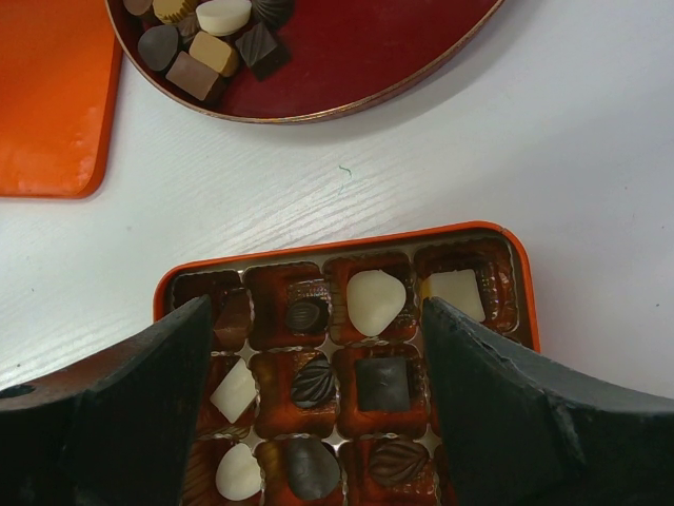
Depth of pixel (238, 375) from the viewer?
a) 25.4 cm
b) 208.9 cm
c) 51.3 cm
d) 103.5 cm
a

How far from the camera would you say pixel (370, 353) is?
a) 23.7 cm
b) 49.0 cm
a

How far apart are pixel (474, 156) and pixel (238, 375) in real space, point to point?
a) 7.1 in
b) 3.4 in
a

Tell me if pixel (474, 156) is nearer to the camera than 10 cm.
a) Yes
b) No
b

